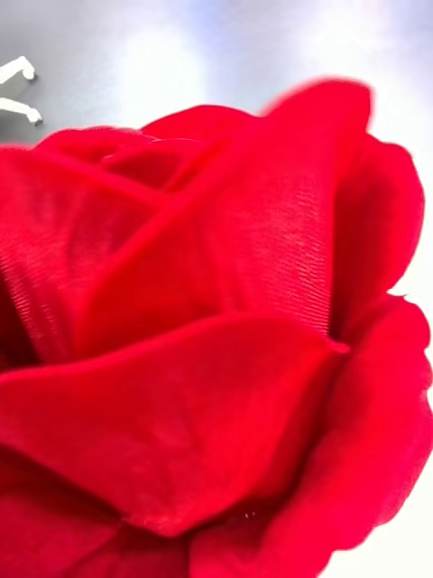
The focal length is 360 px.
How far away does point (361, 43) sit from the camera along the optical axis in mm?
1566

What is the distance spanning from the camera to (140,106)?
169.4cm

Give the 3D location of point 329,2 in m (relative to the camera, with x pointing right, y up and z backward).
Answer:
(0.570, 1.395, -1.699)

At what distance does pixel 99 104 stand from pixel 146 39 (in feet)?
1.55

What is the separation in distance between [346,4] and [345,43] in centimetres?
26.6

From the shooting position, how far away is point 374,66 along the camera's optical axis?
1.50 metres

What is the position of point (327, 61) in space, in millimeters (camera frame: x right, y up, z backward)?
(514, 1020, -1567)

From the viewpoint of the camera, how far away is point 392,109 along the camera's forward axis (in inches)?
55.41

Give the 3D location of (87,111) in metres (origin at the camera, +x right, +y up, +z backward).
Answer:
(-0.616, 0.888, -1.748)

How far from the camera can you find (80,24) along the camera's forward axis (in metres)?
2.03

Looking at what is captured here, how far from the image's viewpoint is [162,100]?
1680 millimetres

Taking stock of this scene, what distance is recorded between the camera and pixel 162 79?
1733 mm

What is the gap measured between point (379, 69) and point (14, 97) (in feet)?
6.02

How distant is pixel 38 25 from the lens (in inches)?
83.20

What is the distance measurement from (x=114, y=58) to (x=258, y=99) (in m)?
0.87

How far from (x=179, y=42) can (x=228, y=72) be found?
0.37 meters

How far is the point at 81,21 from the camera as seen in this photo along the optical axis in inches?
80.27
